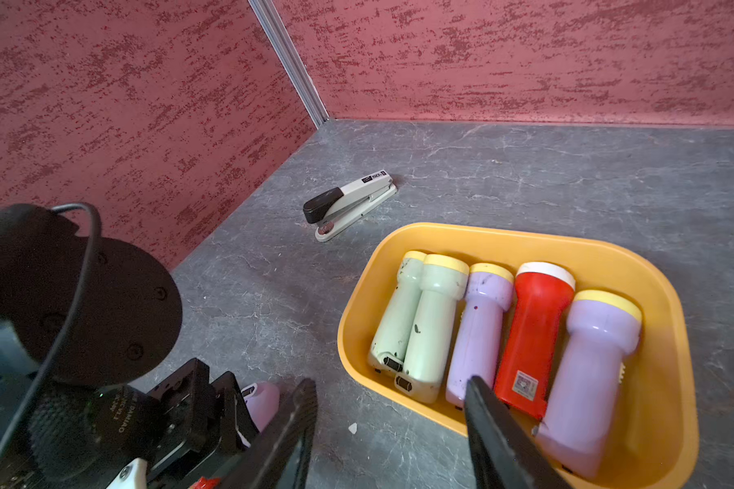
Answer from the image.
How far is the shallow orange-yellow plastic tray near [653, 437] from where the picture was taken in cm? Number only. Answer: 17.1
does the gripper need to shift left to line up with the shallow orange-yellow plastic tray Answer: Nope
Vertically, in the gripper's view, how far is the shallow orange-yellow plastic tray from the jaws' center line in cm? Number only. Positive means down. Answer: 9.1
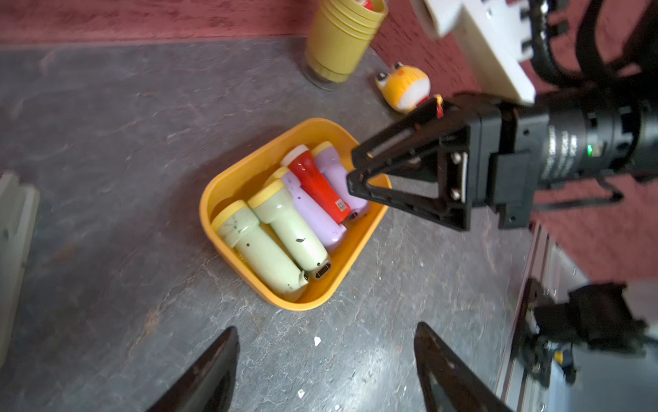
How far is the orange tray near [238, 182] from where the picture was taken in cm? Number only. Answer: 27.1
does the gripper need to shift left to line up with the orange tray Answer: Yep
